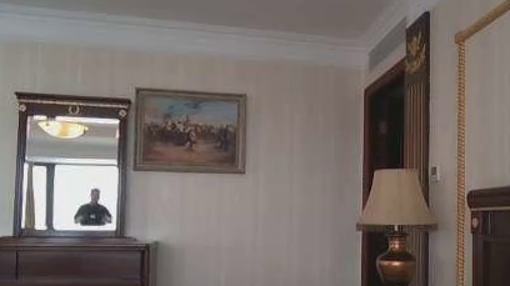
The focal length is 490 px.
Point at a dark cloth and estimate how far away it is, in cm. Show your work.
Location: (89, 215)
Opposite edges: (75, 214), (109, 214)
Span in the image = 109 - 75 = 34 px
True span ≈ 22.4 cm
Depth = focal length · true span / span in the image = 490 · 22.4 / 34 = 322.8 cm
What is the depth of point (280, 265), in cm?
369.8
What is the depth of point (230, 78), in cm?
367.6
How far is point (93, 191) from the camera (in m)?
3.40
